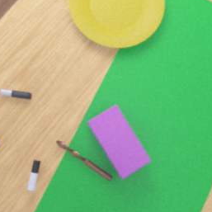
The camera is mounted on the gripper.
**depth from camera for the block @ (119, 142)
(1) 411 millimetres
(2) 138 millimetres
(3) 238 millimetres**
(1)

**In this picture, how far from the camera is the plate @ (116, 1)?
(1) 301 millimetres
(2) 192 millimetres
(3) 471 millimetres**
(3)

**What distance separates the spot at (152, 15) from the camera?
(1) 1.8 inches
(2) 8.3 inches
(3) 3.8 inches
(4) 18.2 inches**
(4)

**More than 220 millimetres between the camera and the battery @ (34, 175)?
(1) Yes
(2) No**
(1)

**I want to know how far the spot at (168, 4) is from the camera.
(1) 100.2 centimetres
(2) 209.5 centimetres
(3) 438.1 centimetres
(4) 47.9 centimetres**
(4)

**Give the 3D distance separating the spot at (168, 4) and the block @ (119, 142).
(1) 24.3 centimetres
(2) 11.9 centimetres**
(1)

